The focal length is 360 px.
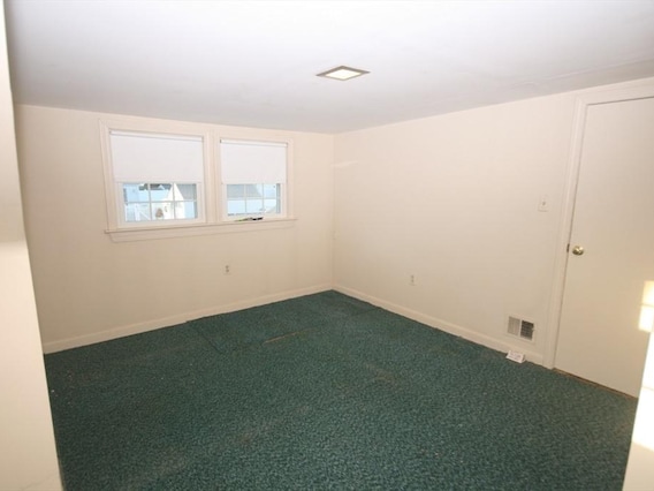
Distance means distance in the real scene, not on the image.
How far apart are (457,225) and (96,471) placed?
10.7ft

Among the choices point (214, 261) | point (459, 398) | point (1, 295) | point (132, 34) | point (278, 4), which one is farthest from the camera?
point (214, 261)

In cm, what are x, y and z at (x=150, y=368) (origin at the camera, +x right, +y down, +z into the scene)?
(-146, 101, 299)

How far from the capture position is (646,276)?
2.44 m

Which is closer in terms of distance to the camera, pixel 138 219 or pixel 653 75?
pixel 653 75

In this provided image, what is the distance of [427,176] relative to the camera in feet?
12.1

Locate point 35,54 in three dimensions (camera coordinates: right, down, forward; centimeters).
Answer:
(-150, -98, 187)

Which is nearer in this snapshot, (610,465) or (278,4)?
(278,4)

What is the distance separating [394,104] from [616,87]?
153cm

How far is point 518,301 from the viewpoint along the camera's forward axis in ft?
10.2

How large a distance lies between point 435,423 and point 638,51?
7.77 feet

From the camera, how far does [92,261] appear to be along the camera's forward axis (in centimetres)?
340

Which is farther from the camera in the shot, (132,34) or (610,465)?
(610,465)

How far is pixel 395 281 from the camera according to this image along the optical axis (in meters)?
4.23

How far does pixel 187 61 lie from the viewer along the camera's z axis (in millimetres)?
1999

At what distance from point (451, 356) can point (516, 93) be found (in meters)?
2.19

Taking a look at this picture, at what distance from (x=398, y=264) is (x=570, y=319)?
1762 mm

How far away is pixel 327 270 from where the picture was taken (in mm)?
5117

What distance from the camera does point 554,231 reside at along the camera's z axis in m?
2.84

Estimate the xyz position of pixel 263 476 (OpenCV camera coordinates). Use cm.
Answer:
(-33, 121, 190)

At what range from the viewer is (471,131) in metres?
3.27

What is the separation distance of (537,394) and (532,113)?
215 cm

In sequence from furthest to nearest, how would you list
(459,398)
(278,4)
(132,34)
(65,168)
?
(65,168), (459,398), (132,34), (278,4)
